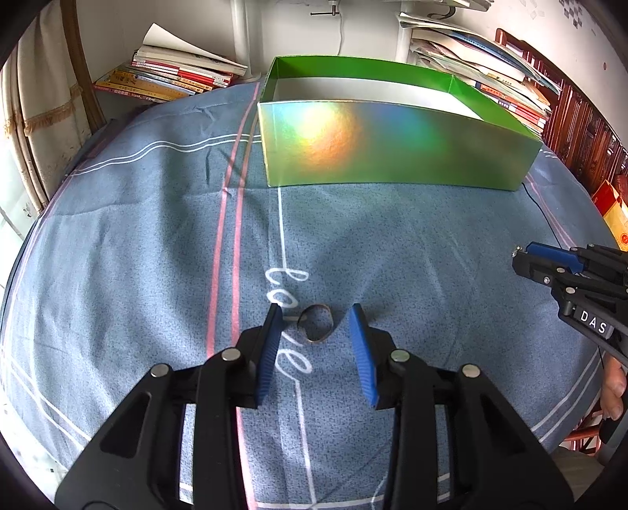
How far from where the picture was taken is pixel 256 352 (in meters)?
0.079

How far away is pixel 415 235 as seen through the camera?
16.2cm

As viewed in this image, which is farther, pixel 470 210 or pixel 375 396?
pixel 470 210

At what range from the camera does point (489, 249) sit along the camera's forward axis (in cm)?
15.5

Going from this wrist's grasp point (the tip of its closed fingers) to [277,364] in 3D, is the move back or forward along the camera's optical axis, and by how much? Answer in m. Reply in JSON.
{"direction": "back", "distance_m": 0.018}

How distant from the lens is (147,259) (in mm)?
146

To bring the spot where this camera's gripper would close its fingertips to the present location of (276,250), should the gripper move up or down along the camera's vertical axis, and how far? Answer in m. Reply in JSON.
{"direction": "up", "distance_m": 0.034}

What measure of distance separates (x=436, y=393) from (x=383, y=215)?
0.132 metres

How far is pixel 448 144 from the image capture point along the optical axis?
0.516 feet

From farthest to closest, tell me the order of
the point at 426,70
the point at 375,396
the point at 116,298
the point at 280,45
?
the point at 280,45
the point at 426,70
the point at 116,298
the point at 375,396

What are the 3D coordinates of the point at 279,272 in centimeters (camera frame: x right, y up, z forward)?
(-2.1, -1.4, 14.4)

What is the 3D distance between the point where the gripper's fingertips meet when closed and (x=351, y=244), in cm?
5.2

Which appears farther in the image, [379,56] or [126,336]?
[379,56]

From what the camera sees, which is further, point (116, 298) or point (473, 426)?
point (116, 298)

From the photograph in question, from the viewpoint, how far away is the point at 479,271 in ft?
0.472

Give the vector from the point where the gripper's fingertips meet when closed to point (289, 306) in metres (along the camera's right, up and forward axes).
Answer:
(-0.013, 0.003, 0.001)

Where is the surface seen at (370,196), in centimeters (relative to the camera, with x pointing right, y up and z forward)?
(4.5, 4.1, 18.3)

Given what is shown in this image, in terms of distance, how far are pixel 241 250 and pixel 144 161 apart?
200mm

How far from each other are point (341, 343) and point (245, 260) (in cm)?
7.7

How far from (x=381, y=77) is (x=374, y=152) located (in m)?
0.209

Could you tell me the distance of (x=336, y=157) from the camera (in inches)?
6.59

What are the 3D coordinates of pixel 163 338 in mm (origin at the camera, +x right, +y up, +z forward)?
(-88, -52, 115)

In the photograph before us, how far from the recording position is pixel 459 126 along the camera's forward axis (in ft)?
0.465

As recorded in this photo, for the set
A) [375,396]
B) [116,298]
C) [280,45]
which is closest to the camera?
[375,396]

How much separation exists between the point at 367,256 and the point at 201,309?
10.7 cm

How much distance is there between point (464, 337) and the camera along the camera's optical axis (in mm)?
117

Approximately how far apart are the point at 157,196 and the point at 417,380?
8.88 inches
